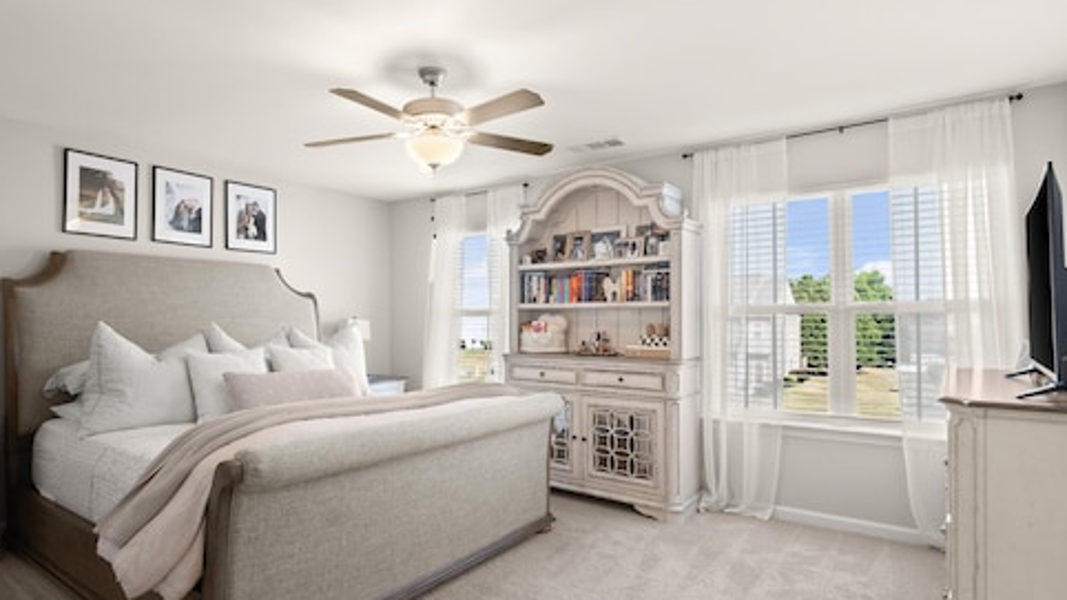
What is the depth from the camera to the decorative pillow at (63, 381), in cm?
363.5
